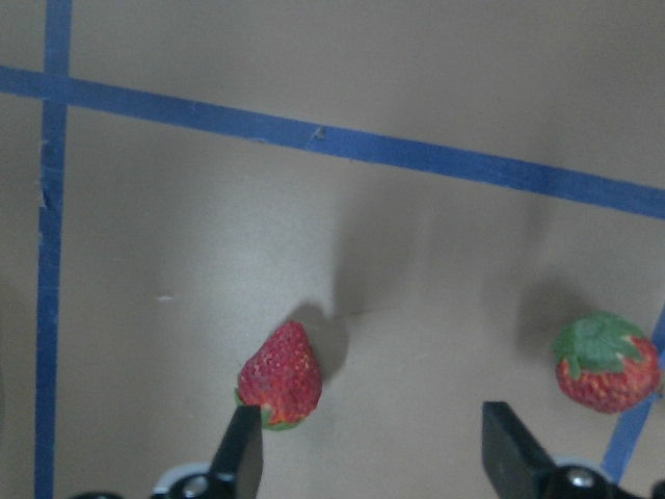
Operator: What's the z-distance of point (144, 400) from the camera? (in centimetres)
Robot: 20.5 cm
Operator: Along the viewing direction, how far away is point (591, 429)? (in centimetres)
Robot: 18.5 cm
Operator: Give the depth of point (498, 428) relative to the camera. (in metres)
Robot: 0.136 m
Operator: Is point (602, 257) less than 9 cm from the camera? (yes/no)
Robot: no
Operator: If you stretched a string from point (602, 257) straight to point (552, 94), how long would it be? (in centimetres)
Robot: 5.9 cm
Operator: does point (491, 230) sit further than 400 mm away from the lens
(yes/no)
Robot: no
